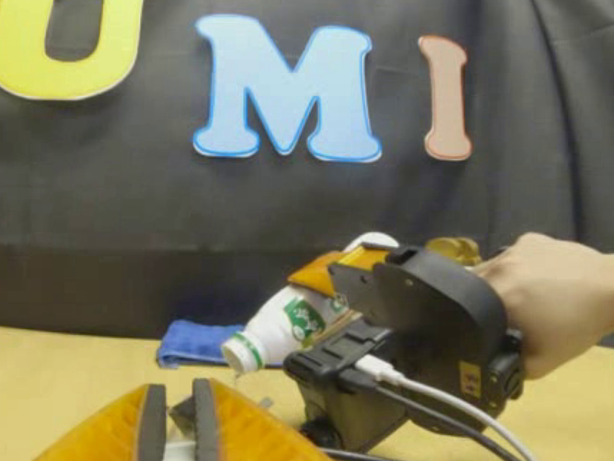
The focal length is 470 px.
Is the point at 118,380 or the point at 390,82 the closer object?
the point at 118,380

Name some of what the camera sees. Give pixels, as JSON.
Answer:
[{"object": "bottle", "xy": [285, 328]}]

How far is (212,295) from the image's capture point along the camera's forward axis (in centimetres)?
81.4

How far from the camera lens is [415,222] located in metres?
0.953

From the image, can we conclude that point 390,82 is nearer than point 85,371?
No

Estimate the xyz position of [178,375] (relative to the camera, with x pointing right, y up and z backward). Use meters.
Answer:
(-0.171, -0.240, -0.609)

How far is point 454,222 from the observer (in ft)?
3.280

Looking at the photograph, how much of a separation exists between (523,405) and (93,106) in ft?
2.907

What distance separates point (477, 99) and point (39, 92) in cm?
98.5

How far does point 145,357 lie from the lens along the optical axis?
67.9cm

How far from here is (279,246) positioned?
0.840 meters

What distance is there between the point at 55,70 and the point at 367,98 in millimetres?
628

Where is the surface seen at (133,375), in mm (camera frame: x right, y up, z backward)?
(-226, -236, -576)

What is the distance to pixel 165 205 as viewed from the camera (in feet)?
2.546

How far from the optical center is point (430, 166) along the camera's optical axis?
3.177 ft

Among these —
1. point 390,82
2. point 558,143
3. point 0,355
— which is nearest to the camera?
point 0,355

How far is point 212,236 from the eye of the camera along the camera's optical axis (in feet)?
2.630

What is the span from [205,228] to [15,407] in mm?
485
